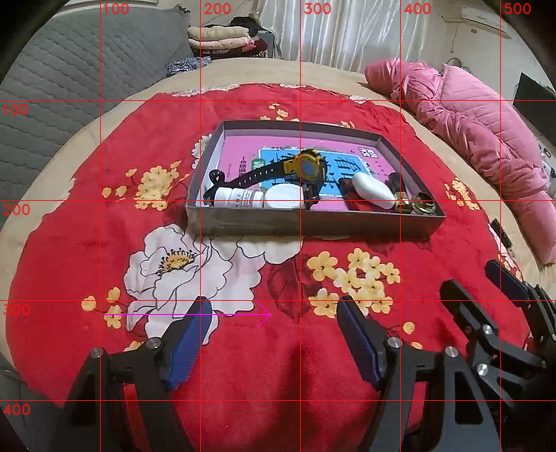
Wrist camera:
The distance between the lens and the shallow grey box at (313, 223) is 20.3 cm.
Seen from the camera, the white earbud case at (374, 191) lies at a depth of 22.2 cm.
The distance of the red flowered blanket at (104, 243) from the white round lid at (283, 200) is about 20.6 cm.
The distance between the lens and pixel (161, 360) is 6.5 cm.
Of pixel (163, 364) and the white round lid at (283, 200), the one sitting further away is the white round lid at (283, 200).
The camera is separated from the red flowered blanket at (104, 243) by 18.2 cm.
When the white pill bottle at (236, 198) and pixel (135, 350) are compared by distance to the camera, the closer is pixel (135, 350).
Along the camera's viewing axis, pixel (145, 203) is 23.3 cm out.
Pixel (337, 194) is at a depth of 25.4 cm.
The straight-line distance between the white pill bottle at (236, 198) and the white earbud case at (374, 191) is 15.3 cm.
